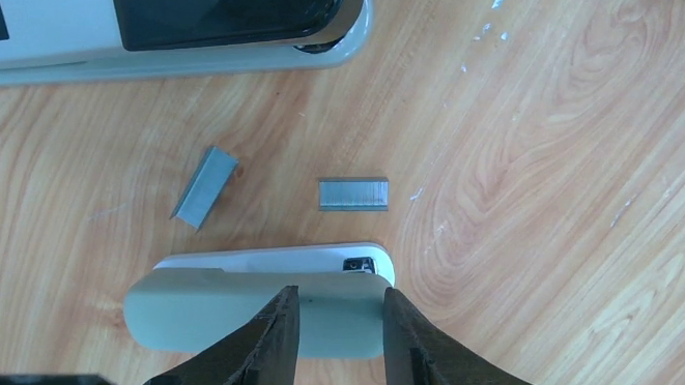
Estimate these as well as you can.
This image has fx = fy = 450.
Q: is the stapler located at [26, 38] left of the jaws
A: yes
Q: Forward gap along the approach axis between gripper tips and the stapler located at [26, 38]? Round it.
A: 5 cm more.
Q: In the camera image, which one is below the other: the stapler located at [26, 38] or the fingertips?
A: The fingertips appear below the stapler located at [26, 38] in the camera image.
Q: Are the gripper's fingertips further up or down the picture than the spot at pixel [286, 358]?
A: In the picture, the gripper's fingertips appear further up.
